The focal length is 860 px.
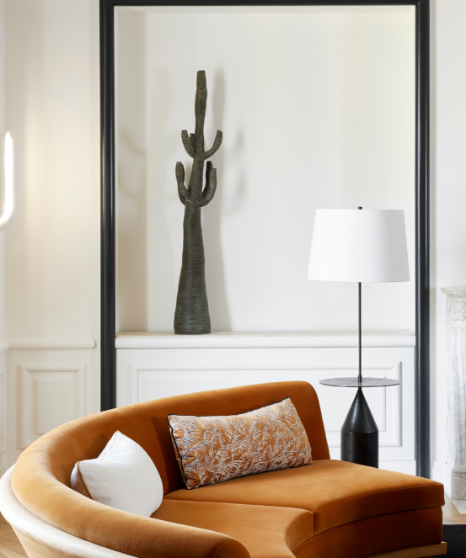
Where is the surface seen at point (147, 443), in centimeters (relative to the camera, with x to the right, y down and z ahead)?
(-33, 63, 330)

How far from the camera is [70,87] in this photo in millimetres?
4764

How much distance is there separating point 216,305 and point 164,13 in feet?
5.58

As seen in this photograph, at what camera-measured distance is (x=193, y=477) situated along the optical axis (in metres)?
3.33

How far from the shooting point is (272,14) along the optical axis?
501 cm

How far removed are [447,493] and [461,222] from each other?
1.47 metres

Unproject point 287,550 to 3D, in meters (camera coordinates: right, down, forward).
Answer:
(0.17, 0.85, 2.66)

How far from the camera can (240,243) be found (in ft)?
16.6

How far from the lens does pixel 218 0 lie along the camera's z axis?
4695 mm

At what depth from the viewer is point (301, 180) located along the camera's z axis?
16.5ft

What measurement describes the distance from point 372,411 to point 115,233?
5.61 feet

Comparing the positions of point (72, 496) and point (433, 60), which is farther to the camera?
point (433, 60)

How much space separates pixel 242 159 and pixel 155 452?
221cm

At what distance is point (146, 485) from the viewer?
9.33 feet

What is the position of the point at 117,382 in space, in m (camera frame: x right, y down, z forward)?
(-0.63, 0.57, 4.77)

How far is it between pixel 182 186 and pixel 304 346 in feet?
3.64

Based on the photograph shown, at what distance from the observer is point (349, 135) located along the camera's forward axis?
5.02 meters

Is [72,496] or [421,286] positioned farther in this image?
[421,286]

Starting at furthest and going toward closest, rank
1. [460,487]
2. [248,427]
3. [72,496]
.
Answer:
[460,487]
[248,427]
[72,496]

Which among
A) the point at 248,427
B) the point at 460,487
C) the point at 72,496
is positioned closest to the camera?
the point at 72,496

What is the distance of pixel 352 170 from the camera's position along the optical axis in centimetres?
502

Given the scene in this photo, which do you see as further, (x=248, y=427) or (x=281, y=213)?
(x=281, y=213)

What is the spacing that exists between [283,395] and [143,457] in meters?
1.02
